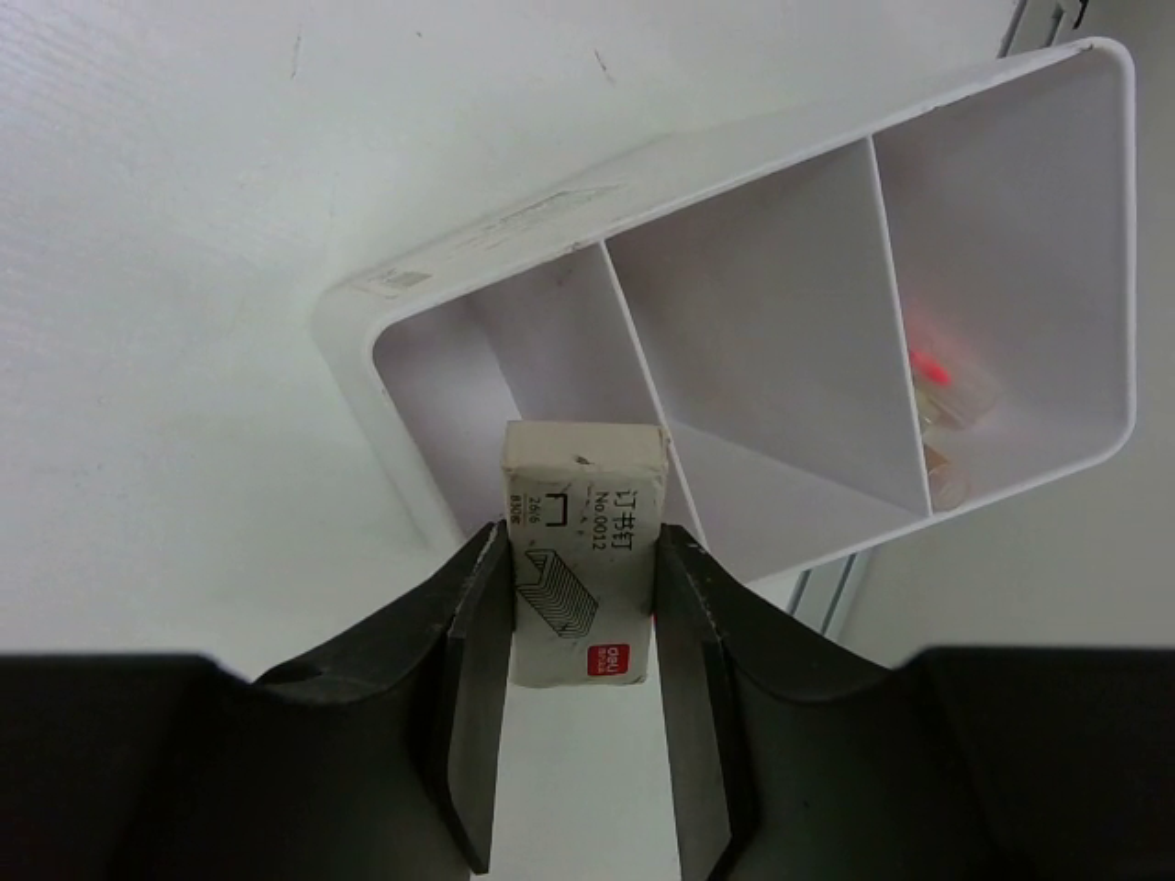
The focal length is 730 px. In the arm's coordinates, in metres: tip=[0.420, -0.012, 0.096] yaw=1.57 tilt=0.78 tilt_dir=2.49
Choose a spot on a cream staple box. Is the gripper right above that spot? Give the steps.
Cream staple box: at (584, 579)
Going straight down, the gripper lands at: (581, 538)
Error right in the image ≈ -0.007 m
Error up in the image ≈ -0.003 m
Image right, in the arm's axes = (cos(yaw), sin(yaw)) = (cos(1.57), sin(1.57)) = (0.001, 1.000)
Image up, in the arm's axes = (-sin(yaw), cos(yaw)) = (-1.000, 0.001)
Move = error right * image right + error up * image up = -0.007 * (0.001, 1.000) + (-0.003) * (-1.000, 0.001) = (0.003, -0.007) m
Goal = tip + move = (0.420, -0.012) + (0.003, -0.007) = (0.423, -0.019) m
Distance to move = sqrt(0.003^2 + (-0.007)^2) = 0.008 m
Lined up (within 0.02 m)? 0.008 < 0.02, so yes
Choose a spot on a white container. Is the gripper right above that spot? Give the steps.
White container: at (755, 349)
Going straight down, the gripper lands at: (581, 538)
Error right in the image ≈ 0.072 m
Error up in the image ≈ 0.029 m
Image right, in the arm's axes = (cos(yaw), sin(yaw)) = (cos(1.57), sin(1.57)) = (0.001, 1.000)
Image up, in the arm's axes = (-sin(yaw), cos(yaw)) = (-1.000, 0.001)
Move = error right * image right + error up * image up = 0.072 * (0.001, 1.000) + 0.029 * (-1.000, 0.001) = (-0.029, 0.072) m
Goal = tip + move = (0.420, -0.012) + (-0.029, 0.072) = (0.391, 0.060) m
Distance to move = sqrt((-0.029)^2 + 0.072^2) = 0.078 m
Lined up (within 0.02 m)? 0.078 >= 0.02, so no
